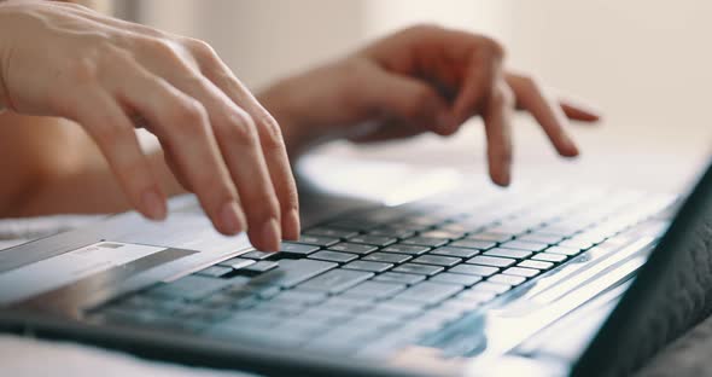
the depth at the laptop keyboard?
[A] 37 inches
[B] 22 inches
[B]
